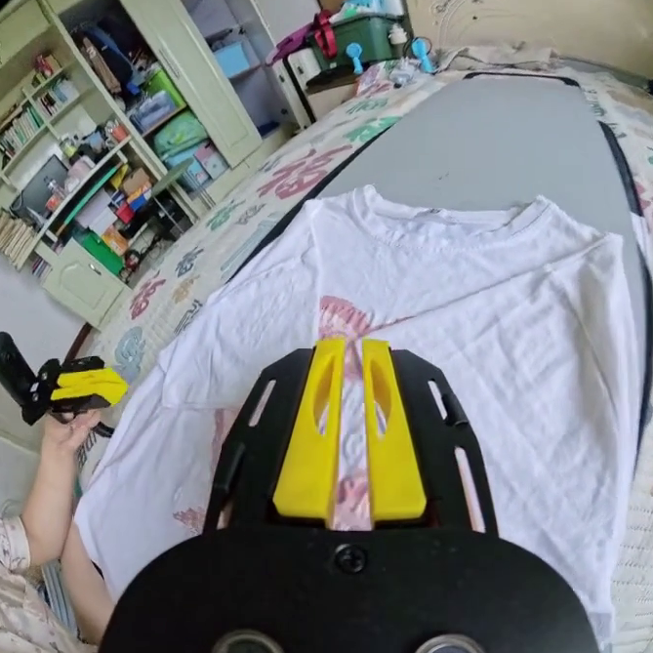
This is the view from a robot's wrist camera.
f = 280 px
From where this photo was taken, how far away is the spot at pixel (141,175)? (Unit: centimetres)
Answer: 217.3 centimetres
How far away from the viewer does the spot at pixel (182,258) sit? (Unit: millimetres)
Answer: 779 millimetres
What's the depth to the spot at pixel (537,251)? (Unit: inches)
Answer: 11.0 inches
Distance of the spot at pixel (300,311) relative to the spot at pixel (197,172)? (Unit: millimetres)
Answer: 3064 millimetres
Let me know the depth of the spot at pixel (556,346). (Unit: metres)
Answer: 0.214 metres
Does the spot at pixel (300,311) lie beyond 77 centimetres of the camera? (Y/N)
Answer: N
